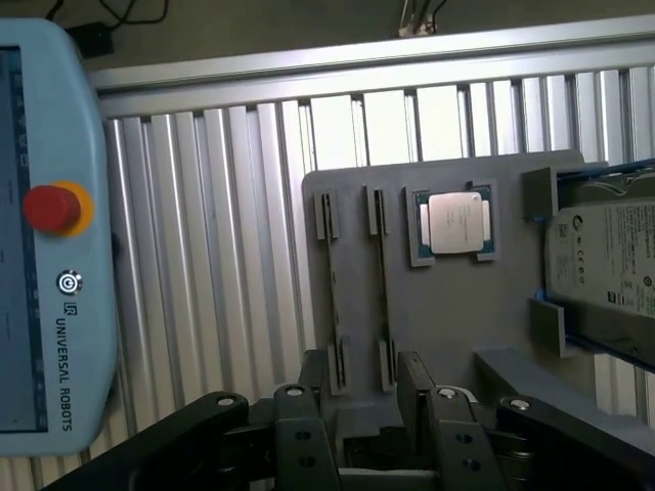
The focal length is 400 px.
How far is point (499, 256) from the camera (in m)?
0.287
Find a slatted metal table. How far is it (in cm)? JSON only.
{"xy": [226, 257], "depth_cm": 30.9}
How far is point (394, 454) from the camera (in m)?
0.244
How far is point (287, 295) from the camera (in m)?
0.309
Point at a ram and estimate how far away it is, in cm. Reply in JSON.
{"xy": [385, 288], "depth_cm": 29.1}
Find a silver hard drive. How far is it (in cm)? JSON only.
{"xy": [609, 261], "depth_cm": 22.6}
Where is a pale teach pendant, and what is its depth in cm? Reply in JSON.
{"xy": [61, 308], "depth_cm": 27.0}
